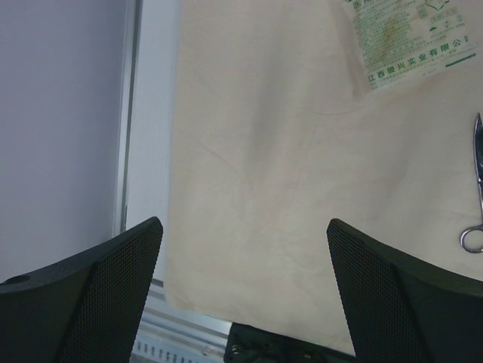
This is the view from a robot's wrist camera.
Q1. Would the scissors have to move leftward in the picture to reach its centre?
A) yes B) no
A1. A) yes

Q2. If you stood in front of the camera looking at it, would the scissors be on your right?
A) no B) yes
A2. A) no

Q3. If the robot collected items in top-down order as shown in the photo, which of the scissors or the white printed packet at x=406, y=38 would be collected earlier?
A) the scissors B) the white printed packet
A3. B) the white printed packet

